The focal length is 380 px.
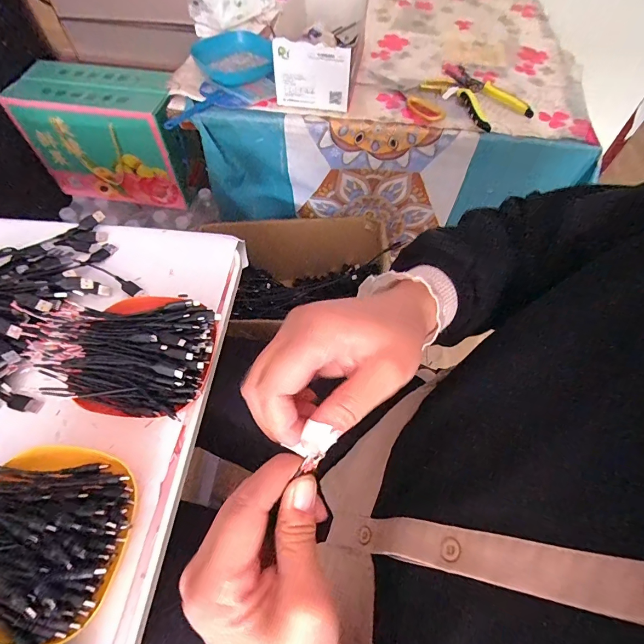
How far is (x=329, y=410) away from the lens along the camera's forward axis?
19.7cm

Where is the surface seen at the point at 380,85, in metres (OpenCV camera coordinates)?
(0.101, -0.410, 0.662)

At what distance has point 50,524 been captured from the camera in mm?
290

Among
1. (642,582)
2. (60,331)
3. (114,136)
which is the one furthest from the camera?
(114,136)

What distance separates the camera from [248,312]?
737 mm

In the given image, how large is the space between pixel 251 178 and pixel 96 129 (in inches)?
13.16

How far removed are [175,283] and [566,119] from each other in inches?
26.96

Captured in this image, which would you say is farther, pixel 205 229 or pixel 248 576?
pixel 205 229

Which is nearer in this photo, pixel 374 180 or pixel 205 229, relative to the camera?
pixel 374 180

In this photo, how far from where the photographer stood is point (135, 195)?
91.6 cm

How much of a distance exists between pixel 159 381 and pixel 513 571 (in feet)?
1.017

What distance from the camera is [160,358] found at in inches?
14.52

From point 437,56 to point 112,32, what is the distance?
651 mm

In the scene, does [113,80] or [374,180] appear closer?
[374,180]

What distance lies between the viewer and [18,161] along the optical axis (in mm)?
872

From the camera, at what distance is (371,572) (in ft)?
0.922

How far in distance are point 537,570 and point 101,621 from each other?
0.317 metres

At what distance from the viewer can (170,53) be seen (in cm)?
78.9

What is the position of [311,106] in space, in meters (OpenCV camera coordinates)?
(-0.017, -0.352, 0.622)

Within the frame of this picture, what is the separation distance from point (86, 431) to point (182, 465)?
4.20 inches

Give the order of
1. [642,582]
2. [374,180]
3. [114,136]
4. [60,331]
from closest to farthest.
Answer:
1. [642,582]
2. [60,331]
3. [374,180]
4. [114,136]

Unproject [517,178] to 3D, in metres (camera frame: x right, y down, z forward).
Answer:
(0.353, -0.259, 0.679)

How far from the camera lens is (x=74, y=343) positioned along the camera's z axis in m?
0.374
